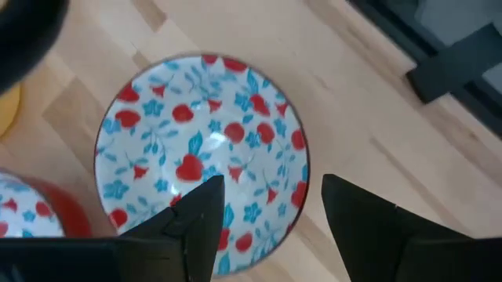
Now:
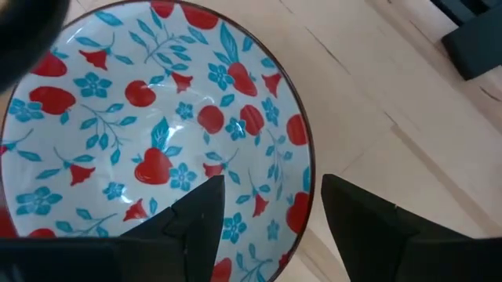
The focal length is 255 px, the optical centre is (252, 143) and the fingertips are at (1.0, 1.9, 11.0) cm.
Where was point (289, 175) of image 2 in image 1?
[293, 171]
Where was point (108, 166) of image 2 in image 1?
[157, 167]
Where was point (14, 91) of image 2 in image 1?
[107, 112]
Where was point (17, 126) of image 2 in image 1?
[106, 136]
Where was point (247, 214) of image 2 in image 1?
[262, 202]
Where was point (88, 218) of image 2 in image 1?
[145, 204]
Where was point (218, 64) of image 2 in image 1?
[243, 94]
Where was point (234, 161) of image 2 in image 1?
[252, 164]
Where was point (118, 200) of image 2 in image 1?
[164, 192]
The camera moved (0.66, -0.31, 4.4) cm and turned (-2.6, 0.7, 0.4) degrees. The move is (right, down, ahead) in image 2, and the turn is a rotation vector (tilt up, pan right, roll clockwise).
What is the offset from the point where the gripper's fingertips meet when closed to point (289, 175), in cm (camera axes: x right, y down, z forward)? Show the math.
Same point in image 1: (293, 171)
Lens distortion: small
Corrected for the turn = (293, 171) rotated by (2.6, -0.7, -0.4) degrees = (290, 159)
Shift in y = 159 - 175 = -16 px
Pixels from centre = 159 - 143 = 16 px
Depth = (focal length * move down - pixels from centre * move ahead) / shift = (255 * (-0.31) - 16 * 4.4) / (-16) = (-79.05 - 70.4) / (-16) = -149.45 / (-16) = 9.3 cm
Right of the camera = (x - centre x) * depth / focal length = (289 - 252) * 9.3 / 255 = 1.3 cm
Down from the camera = (y - centre y) * depth / focal length = (175 - 143) * 9.3 / 255 = 1.2 cm
From the fingertips = (right, down, depth) - fingertips = (1.3, 1.2, 9.3) - (1.0, 1.9, 11.0) = (0.3, -0.7, -1.7) cm
Between the fingers? maybe
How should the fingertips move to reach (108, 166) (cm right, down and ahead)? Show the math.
Same point in image 1: (157, 167)
Lens distortion: small
Corrected for the turn = (157, 167) rotated by (2.6, -0.7, -0.4) degrees = (154, 156)
Shift in x = 154 - 108 = 46 px
Pixels from centre = 154 - 252 = -98 px
Depth = (focal length * move right - pixels from centre * move ahead) / shift = (255 * 0.66 - (-98) * 4.4) / 46 = (168.3 - (-431.2)) / 46 = 599.5 / 46 = 13.0 cm
Right of the camera = (x - centre x) * depth / focal length = (108 - 252) * 13.0 / 255 = -7.3 cm
Down from the camera = (y - centre y) * depth / focal length = (166 - 143) * 13.0 / 255 = 1.2 cm
From the fingertips = (right, down, depth) - fingertips = (-7.3, 1.2, 13.0) - (1.0, 1.9, 11.0) = (-8.3, -0.7, 2.0) cm
Between the fingers? no
